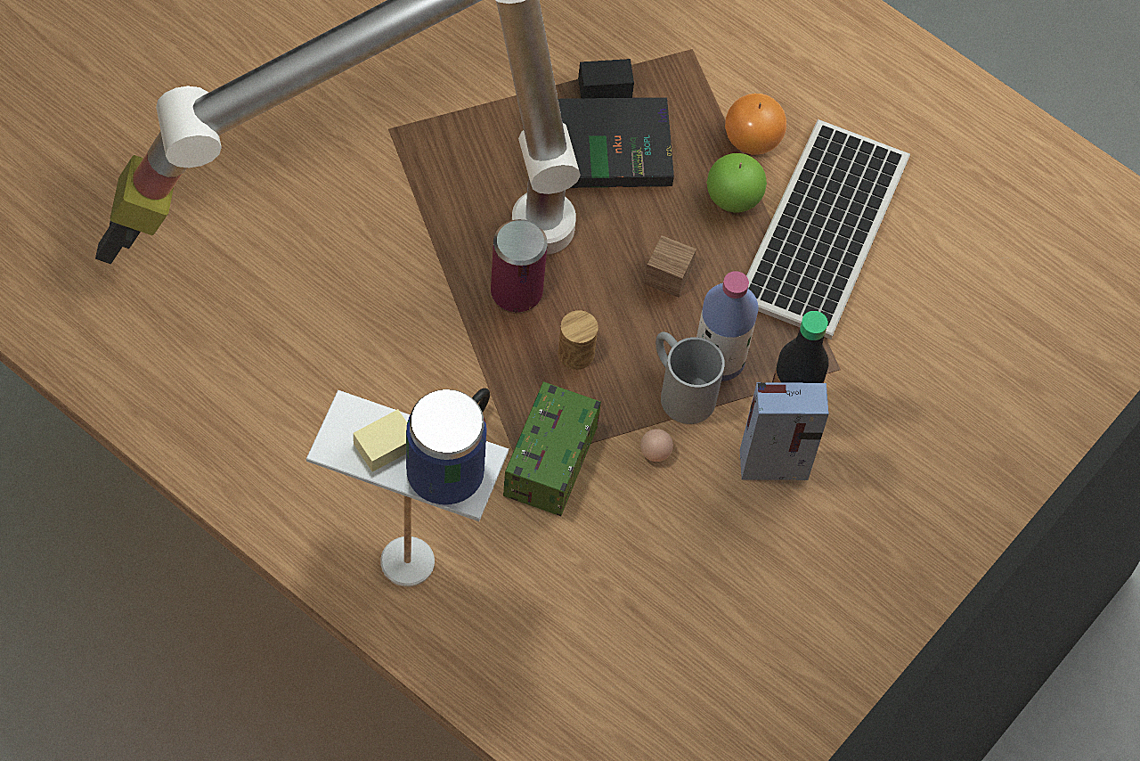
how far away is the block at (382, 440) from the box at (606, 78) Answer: 0.8 m
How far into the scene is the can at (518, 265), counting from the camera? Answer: 3.1 m
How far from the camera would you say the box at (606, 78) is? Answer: 3.3 m
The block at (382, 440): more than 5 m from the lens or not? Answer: No
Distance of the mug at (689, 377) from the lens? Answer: 3.1 m
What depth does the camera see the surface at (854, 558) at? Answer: 3.0 m
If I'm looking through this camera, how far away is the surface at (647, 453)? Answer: 3.1 m
